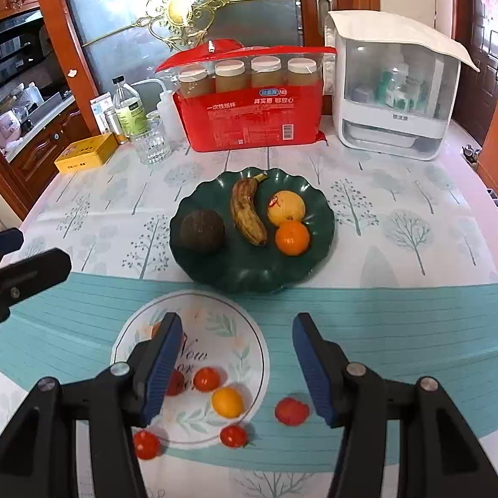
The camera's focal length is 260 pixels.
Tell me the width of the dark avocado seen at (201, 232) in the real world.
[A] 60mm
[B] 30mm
[A] 60mm

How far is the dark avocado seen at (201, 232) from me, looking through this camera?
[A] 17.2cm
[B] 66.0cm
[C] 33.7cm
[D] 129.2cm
[C] 33.7cm

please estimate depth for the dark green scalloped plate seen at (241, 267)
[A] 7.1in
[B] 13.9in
[B] 13.9in

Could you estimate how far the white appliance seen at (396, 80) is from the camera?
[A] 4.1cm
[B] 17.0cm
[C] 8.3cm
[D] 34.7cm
[D] 34.7cm

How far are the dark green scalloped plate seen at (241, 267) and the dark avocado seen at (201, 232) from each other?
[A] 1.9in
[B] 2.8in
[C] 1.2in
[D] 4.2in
[B] 2.8in

